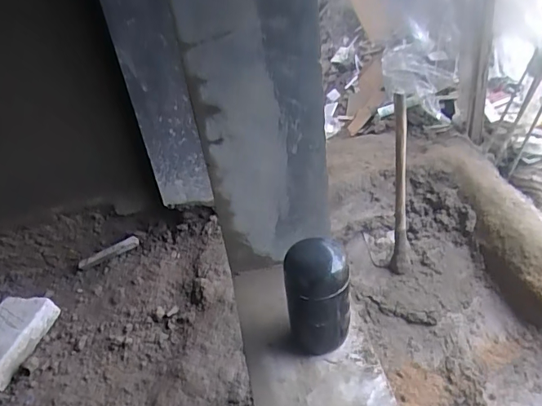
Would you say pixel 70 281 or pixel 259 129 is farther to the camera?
pixel 70 281

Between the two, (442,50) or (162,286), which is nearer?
(162,286)

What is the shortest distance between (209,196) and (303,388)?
1.258 metres

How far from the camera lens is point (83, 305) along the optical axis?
6.036 ft

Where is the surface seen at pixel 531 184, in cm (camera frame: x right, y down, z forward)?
(111.8, -7.9, 206.1)

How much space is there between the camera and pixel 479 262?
1.665m

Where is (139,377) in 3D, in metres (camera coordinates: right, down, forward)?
(-0.411, 0.550, 1.509)

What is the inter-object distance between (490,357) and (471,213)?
52.1 centimetres

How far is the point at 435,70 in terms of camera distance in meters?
2.069

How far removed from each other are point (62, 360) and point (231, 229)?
4.215ft

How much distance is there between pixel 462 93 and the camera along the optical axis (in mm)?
2023

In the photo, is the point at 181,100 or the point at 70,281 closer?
the point at 181,100

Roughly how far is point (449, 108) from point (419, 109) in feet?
0.432

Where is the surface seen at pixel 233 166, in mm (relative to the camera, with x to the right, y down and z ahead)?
(-43, -41, 543)

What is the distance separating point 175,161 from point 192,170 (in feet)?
0.216

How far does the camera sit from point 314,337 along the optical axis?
19.89 inches

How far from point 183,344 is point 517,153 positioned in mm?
1556

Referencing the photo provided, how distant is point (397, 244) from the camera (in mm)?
1719

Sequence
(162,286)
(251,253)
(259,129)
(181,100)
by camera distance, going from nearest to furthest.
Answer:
(259,129), (251,253), (181,100), (162,286)

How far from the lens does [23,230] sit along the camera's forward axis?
1830 millimetres

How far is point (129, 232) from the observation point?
186.8 centimetres

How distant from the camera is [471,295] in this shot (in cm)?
161.3

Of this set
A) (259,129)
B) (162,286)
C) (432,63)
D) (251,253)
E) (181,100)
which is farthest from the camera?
(432,63)
